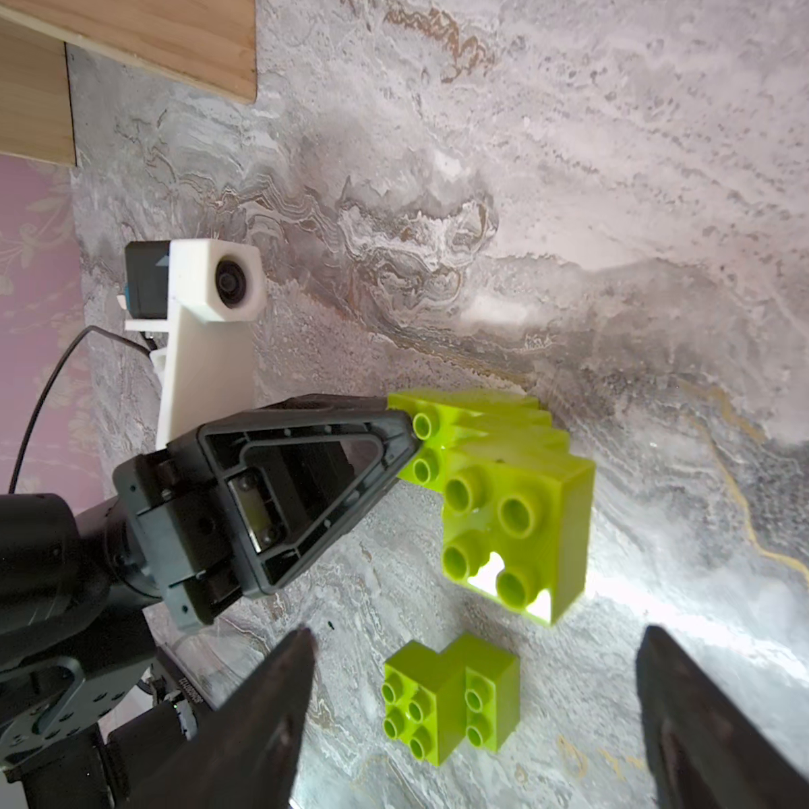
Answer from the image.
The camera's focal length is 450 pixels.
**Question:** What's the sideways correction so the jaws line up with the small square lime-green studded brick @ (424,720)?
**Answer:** Left 0.019 m

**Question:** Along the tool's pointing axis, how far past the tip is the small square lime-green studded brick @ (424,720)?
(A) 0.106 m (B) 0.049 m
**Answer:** B

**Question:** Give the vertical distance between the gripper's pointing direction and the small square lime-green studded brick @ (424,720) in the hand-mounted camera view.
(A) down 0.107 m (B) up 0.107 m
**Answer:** A

